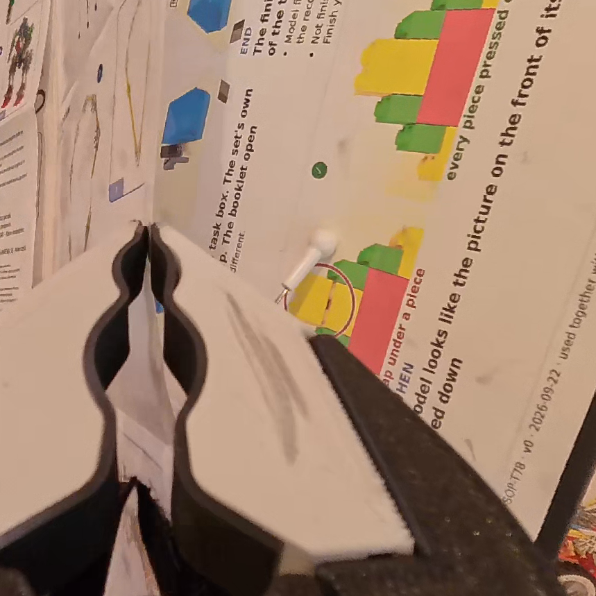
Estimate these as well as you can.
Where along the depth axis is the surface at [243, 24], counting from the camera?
236 mm

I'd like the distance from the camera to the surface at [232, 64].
240 mm

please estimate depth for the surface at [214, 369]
89 mm

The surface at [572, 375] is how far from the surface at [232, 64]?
170 mm

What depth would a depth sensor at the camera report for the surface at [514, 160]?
189 mm

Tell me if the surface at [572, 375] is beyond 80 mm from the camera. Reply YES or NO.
YES

